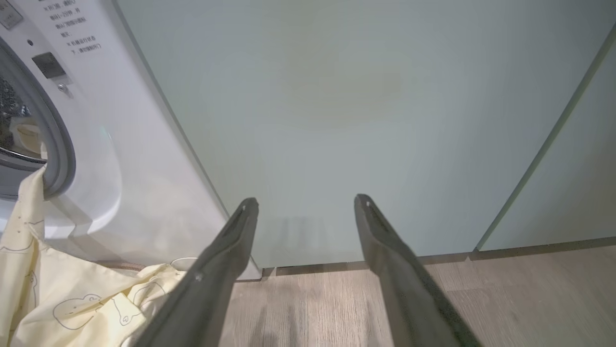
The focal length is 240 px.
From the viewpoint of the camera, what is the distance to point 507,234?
40.6cm

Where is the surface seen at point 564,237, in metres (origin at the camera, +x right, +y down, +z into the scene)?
(0.490, 0.121, 0.423)

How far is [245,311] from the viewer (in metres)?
0.486

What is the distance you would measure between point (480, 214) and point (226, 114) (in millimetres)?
395

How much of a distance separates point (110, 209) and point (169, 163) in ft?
0.528

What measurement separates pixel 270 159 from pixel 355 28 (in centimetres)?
15.7

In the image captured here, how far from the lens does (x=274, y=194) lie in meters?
0.316

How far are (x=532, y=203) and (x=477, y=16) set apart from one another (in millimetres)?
317

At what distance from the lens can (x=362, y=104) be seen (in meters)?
0.231

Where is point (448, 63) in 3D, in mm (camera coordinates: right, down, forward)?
(127, -99, 207)

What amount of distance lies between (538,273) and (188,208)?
2.287 ft

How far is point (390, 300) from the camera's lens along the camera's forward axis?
2.89 inches

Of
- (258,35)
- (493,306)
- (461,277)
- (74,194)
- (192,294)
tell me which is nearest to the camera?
(192,294)

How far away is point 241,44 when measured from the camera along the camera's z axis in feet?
0.626

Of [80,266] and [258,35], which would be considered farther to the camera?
[80,266]

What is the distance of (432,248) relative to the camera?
1.419 feet

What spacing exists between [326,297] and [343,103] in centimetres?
41.9

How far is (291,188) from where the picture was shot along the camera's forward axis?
1.013 feet

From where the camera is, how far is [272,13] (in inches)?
6.95

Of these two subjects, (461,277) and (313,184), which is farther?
(461,277)

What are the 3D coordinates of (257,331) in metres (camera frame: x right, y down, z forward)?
(-0.097, 0.307, 0.456)

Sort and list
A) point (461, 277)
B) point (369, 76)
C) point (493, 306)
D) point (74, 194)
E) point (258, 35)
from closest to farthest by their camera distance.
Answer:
point (258, 35) < point (369, 76) < point (74, 194) < point (493, 306) < point (461, 277)

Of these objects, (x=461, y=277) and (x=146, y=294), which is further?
(x=461, y=277)
